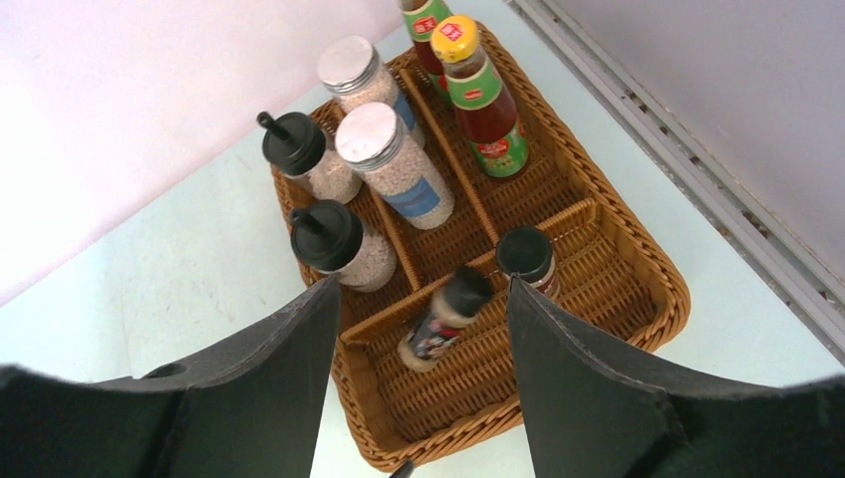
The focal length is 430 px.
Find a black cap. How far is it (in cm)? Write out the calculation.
Pixel: (327, 233)
Edges: (291, 237), (361, 234)
Size in pixels = √((361 − 291)² + (237 − 234)²) = 70 px
True size ≈ 6.5 cm
Distance = focal length × true size ÷ size in pixels = 430 × 6.5 ÷ 70 = 39.9 cm
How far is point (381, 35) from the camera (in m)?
0.609
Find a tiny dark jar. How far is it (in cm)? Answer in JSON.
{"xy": [523, 248], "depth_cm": 31.3}
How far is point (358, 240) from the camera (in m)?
0.383
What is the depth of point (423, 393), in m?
0.405
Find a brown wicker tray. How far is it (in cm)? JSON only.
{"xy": [421, 415], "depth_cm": 39.8}
